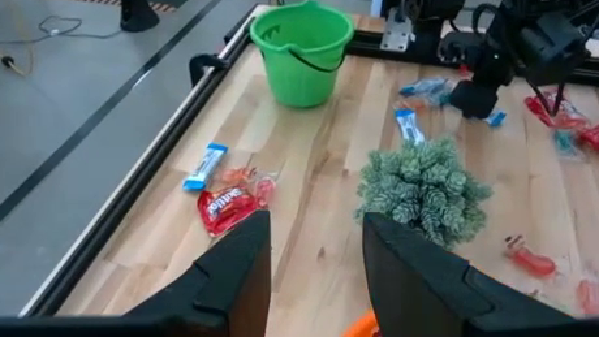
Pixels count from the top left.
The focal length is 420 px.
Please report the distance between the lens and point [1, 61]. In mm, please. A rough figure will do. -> Point [1, 61] sits about 2460 millimetres away.
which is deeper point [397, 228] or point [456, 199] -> Point [456, 199] is more distant.
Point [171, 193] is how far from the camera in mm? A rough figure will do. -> It's about 606 millimetres away.
